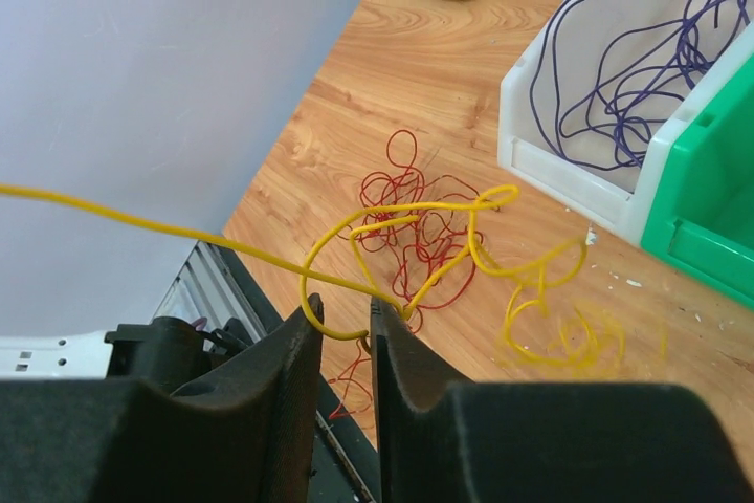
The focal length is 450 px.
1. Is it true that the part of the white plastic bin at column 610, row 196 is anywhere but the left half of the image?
yes
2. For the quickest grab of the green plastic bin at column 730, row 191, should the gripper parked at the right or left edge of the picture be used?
right
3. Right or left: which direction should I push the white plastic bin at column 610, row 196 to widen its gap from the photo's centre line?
right
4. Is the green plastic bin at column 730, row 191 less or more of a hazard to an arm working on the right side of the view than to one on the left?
more
